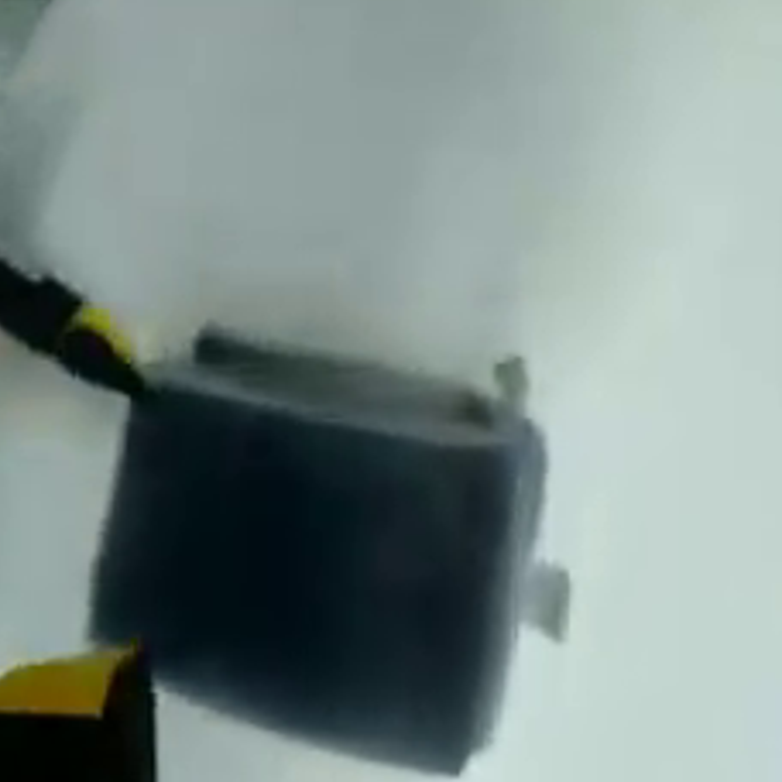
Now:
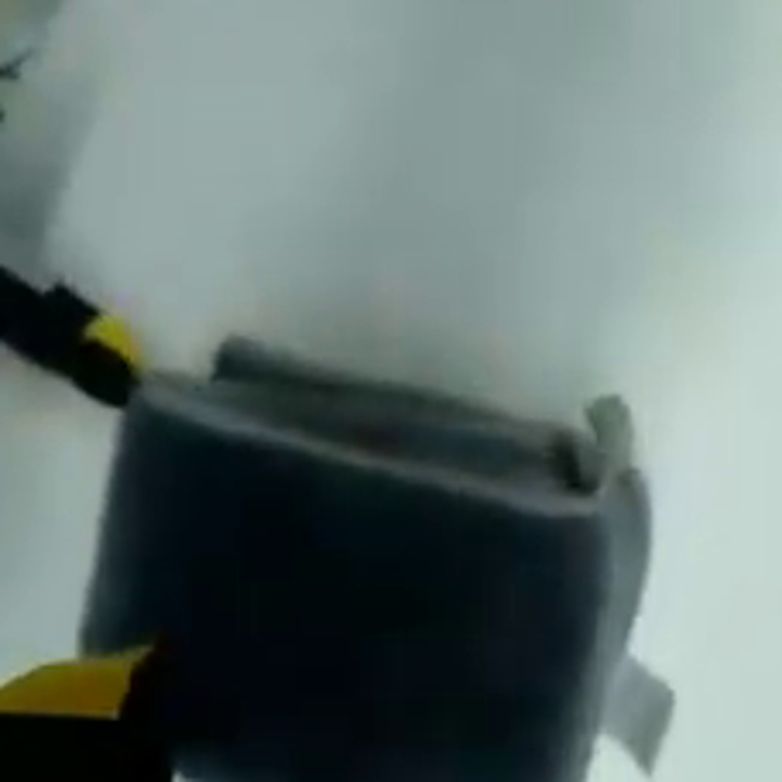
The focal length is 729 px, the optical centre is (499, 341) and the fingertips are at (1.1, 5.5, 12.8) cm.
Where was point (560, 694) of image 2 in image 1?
[482, 591]
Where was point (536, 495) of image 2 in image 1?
[456, 433]
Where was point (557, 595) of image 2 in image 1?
[475, 510]
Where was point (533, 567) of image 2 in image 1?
[456, 489]
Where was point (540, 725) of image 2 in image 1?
[466, 618]
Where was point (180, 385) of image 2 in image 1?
[173, 363]
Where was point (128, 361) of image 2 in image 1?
[113, 345]
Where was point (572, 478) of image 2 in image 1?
[483, 420]
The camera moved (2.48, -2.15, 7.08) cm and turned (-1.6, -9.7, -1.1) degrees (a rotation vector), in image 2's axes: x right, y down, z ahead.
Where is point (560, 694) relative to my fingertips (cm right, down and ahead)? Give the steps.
Match in image 1: (482, 591)
Lens distortion: too large to triangulate
Depth ≈ 20.0 cm
Right of the camera ≈ 1.8 cm
Down from the camera ≈ 10.6 cm
Offset = (right, down, depth) - fingertips = (1.8, 10.6, 20.0) - (1.1, 5.5, 12.8) = (0.7, 5.1, 7.2) cm
If I closed now, would that point be between the fingertips? no
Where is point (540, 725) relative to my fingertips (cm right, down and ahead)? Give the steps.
Match in image 1: (466, 618)
Lens distortion: too large to triangulate
Depth ≈ 19.8 cm
Right of the camera ≈ 1.2 cm
Down from the camera ≈ 11.6 cm
Offset = (right, down, depth) - fingertips = (1.2, 11.6, 19.8) - (1.1, 5.5, 12.8) = (0.1, 6.1, 7.0) cm
If I closed now, would that point be between the fingertips? no
